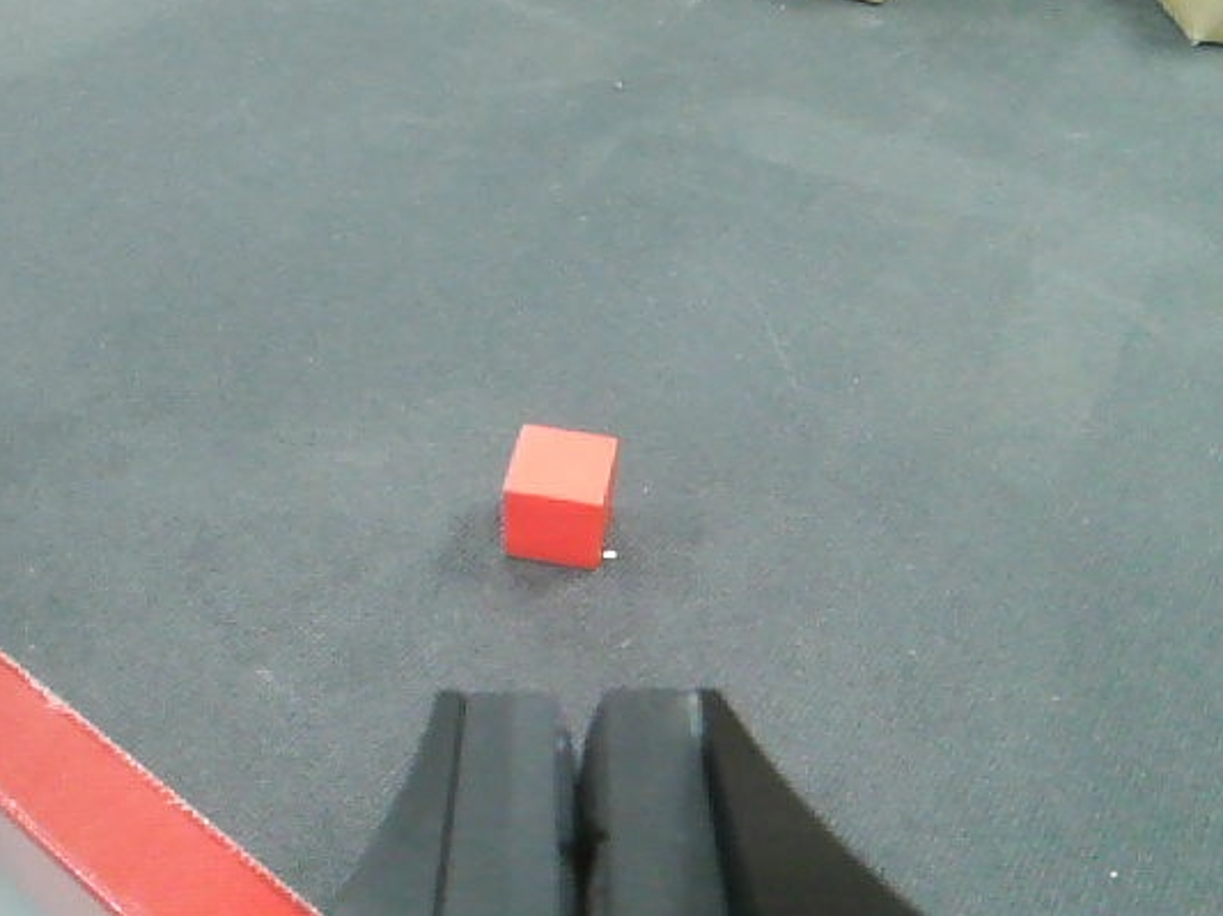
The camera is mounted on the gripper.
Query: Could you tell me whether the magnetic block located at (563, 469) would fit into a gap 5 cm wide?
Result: yes
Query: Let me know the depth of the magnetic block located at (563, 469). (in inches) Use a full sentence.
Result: Along the camera's viewing axis, the magnetic block located at (563, 469) is 15.2 in out.
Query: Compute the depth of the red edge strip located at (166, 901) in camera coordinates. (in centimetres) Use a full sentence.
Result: The red edge strip located at (166, 901) lies at roughly 30.9 cm from the camera.
